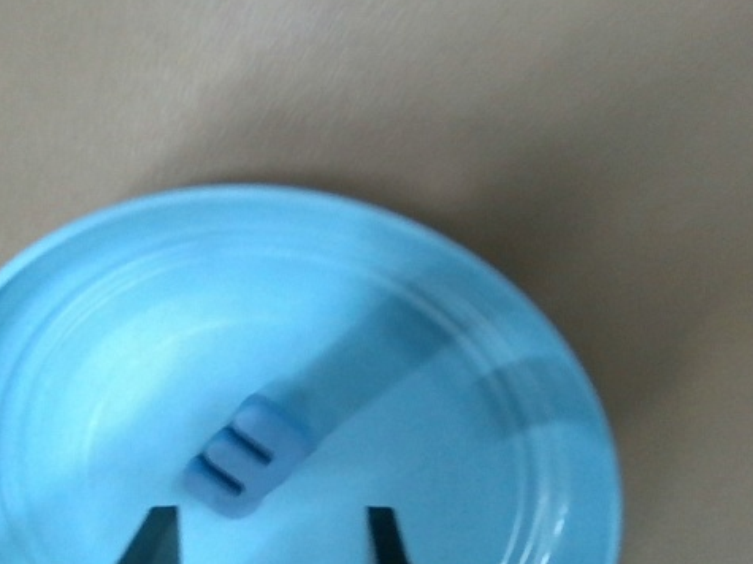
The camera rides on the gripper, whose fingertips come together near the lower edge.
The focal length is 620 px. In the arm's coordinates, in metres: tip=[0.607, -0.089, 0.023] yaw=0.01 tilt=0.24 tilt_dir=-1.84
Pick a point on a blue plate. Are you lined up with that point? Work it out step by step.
Blue plate: at (35, 347)
Where the gripper would land: (279, 490)
Offset right in the picture ≈ -0.068 m
Offset up in the picture ≈ 0.047 m
Picture right, in the arm's axes = (cos(yaw), sin(yaw)) = (cos(0.01), sin(0.01)) = (1.000, 0.010)
Picture up, in the arm's axes = (-sin(yaw), cos(yaw)) = (-0.010, 1.000)
Move = offset right × picture right + offset up × picture up = -0.068 × (1.000, 0.010) + 0.047 × (-0.010, 1.000) = (-0.068, 0.046) m
New position = tip + move = (0.607, -0.089) + (-0.068, 0.046) = (0.539, -0.043) m
Length of the move = √((-0.068)² + 0.046²) = 0.082 m
Lined up (within 0.02 m)? 0.082 ≥ 0.02, so no
